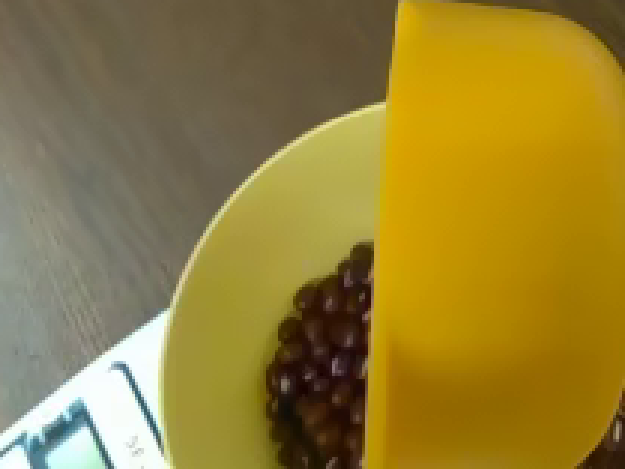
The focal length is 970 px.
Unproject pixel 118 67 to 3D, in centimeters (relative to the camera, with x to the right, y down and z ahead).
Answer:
(-7.2, -6.3, 36.8)

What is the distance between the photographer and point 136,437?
0.286 m

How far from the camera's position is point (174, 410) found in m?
0.218

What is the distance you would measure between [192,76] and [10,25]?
0.293 feet

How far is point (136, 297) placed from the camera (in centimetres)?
32.8

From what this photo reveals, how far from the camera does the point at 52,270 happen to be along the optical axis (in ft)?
1.126

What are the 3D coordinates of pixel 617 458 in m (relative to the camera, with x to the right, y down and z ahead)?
(0.070, 0.051, 0.217)

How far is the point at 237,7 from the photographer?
36.1cm

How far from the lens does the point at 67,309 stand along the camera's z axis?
0.335 metres

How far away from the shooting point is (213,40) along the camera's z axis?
1.177 ft

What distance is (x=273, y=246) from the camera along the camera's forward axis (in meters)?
0.237

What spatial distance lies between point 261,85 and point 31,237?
3.84 inches

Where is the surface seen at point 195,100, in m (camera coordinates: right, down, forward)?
(-0.041, -0.048, 0.351)

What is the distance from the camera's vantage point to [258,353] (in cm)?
23.9
